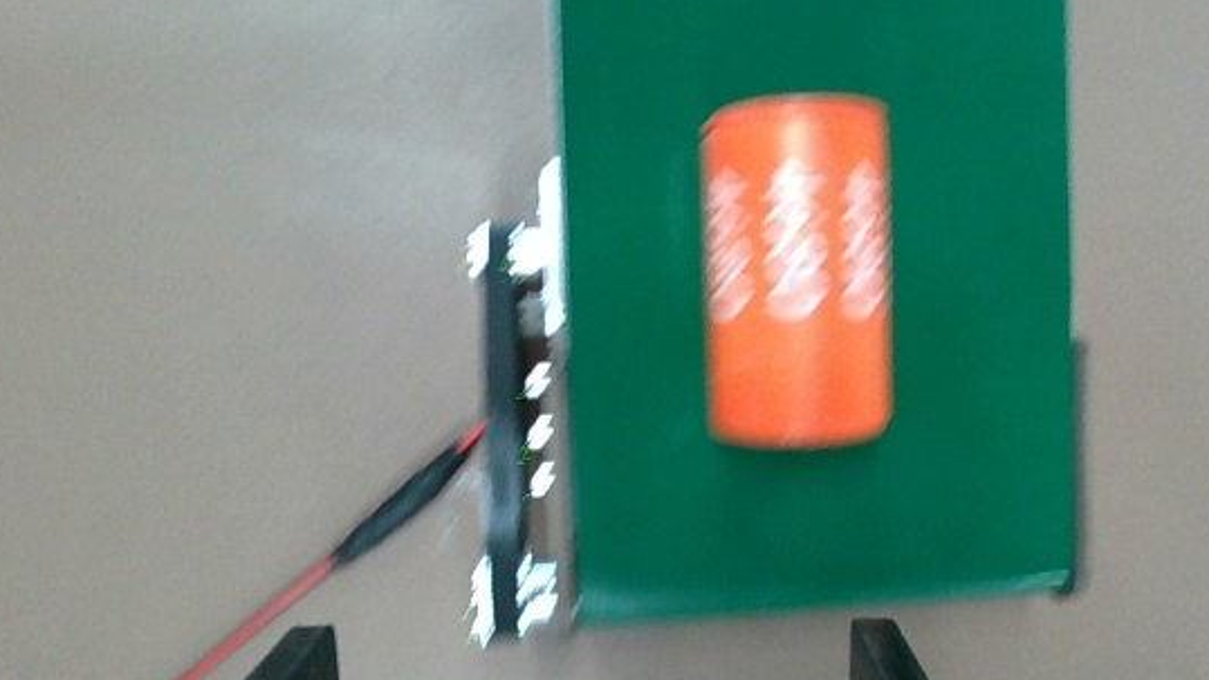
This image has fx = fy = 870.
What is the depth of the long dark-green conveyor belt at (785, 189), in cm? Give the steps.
Physical size ≈ 14.5 cm
Edge pixels: (566, 194), (1066, 183)
Apparent size = sqrt((1066 - 566)^2 + (194 - 183)^2) = 500 px
Depth = focal length * physical size / apparent size = 870 * 14.5 / 500 = 25.2 cm
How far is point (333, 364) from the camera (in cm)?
30.5
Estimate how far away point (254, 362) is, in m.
0.303
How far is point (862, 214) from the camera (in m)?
0.226
